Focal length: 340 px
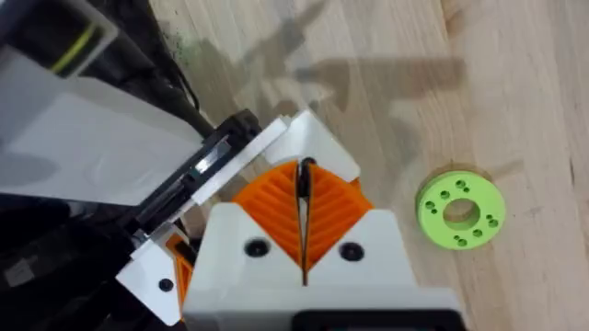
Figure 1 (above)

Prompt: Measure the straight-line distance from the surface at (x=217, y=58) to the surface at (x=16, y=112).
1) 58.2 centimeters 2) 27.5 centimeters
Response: 2

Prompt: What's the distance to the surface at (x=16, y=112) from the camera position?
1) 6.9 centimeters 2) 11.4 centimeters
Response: 2

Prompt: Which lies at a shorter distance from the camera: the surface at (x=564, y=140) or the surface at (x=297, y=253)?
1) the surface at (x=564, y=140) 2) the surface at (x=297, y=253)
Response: 2

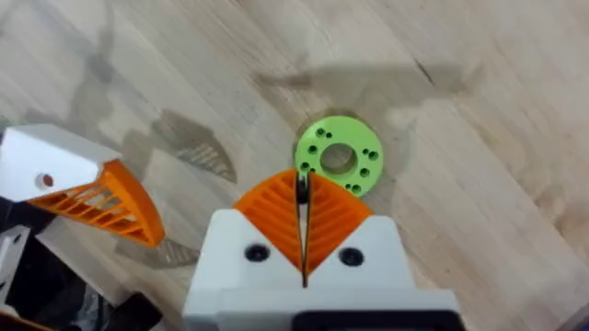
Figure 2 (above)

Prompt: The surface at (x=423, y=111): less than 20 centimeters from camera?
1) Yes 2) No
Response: 2

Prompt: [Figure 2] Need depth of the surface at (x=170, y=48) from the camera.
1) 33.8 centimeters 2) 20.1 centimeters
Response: 1

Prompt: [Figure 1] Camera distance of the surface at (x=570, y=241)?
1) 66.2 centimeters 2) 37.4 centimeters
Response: 2

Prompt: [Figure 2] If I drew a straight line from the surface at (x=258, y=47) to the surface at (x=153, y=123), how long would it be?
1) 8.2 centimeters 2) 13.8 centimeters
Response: 2

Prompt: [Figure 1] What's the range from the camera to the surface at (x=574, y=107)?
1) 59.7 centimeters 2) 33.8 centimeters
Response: 2

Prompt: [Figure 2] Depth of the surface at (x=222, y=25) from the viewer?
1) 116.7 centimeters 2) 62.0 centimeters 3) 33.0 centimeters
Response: 3

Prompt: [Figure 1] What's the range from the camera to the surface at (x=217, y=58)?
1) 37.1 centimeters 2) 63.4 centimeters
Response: 1

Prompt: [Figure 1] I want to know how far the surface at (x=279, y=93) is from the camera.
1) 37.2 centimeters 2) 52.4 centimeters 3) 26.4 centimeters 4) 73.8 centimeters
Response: 1

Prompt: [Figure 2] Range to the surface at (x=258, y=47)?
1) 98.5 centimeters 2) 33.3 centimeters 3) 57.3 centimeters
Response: 2

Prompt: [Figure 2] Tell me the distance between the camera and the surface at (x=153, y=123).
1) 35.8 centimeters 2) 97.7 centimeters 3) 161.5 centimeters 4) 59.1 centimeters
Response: 1

